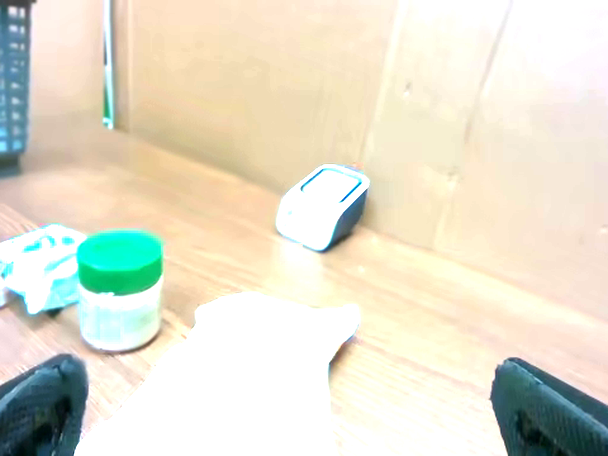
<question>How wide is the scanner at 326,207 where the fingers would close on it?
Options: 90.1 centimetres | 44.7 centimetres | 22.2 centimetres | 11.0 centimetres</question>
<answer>11.0 centimetres</answer>
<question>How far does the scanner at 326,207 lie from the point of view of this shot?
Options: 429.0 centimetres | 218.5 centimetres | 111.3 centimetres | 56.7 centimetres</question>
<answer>56.7 centimetres</answer>
